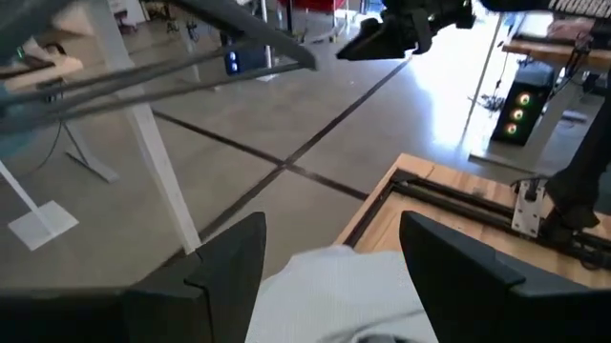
What's the camera's distance to pixel 471,84? Use cm.
=> That's 329 centimeters.
Out of pixel 478,232 and pixel 333,215, which one is the farther away?
=> Probably pixel 333,215.
Is pixel 343,70 less than 220 centimeters away from where the picture was taken? Reply YES or NO.
=> NO
delta depth pixel 453,107 vs pixel 501,209? Use cm.
=> Estimated 214 centimeters.
how far is it pixel 453,107 to pixel 333,215
Use cm.
=> Just about 183 centimeters.
So how far away from us is pixel 444,182 in this picture? Use cm.
=> Approximately 85 centimeters.
If you stretched a string from pixel 444,182 straight to pixel 343,70, how long would it be? Use cm.
=> roughly 314 centimeters
Pixel 471,84 to pixel 501,209, how far? Use cm.
=> Somewhere around 303 centimeters.
